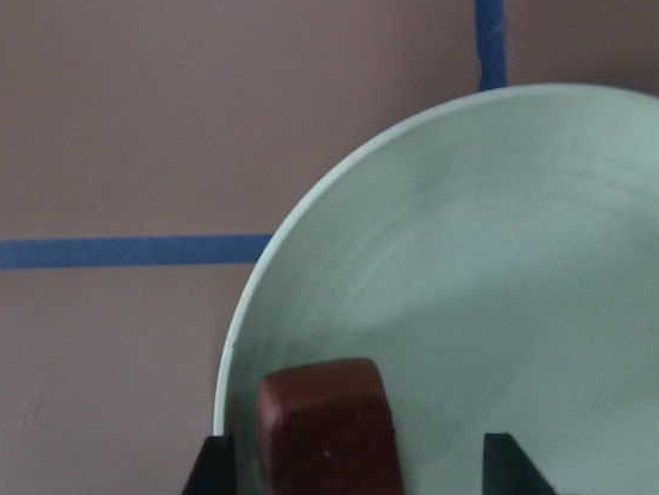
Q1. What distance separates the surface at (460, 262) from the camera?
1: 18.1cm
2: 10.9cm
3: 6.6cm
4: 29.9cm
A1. 1: 18.1cm

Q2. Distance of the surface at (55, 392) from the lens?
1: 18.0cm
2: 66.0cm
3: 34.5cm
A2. 1: 18.0cm

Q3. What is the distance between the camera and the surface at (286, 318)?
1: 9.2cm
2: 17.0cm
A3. 2: 17.0cm

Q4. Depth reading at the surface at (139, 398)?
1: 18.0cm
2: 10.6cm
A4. 1: 18.0cm

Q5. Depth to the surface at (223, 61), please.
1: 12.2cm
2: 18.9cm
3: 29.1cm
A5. 2: 18.9cm

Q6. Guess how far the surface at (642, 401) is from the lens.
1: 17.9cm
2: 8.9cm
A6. 1: 17.9cm

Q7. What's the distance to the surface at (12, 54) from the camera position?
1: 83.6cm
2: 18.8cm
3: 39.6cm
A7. 2: 18.8cm

